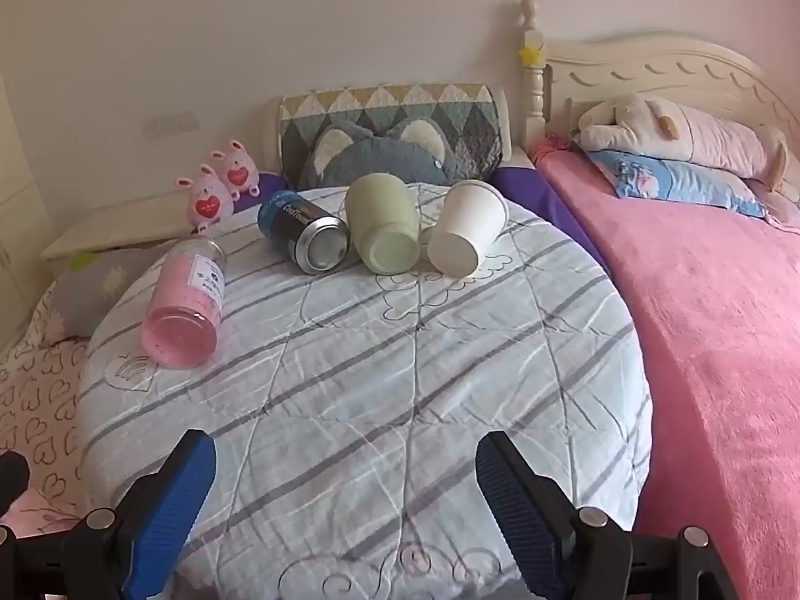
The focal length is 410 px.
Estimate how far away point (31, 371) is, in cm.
105.8
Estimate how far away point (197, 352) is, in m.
0.330
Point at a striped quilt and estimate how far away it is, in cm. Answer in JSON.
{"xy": [346, 537], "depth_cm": 20.8}
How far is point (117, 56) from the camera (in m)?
1.140
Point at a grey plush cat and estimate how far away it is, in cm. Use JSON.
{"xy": [415, 152], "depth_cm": 98.4}
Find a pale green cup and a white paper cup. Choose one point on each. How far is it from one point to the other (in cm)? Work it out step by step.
Pale green cup: pixel (382, 217), depth: about 37.7 cm
White paper cup: pixel (474, 214), depth: about 36.9 cm
Gap in the image plane: about 8.9 cm
Depth gap = 37.7 - 36.9 = 0.8 cm
Total distance = sqrt(gap in the image plane^2 + depth gap^2) = sqrt(8.9^2 + 0.8^2) = 8.9 cm
